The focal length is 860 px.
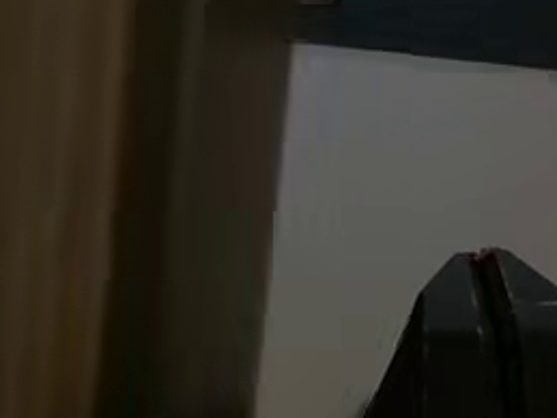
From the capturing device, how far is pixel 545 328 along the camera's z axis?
8.1cm

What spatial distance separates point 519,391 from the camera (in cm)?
7.5

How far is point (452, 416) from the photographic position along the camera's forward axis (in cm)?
7.4

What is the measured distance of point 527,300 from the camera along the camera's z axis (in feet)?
0.28
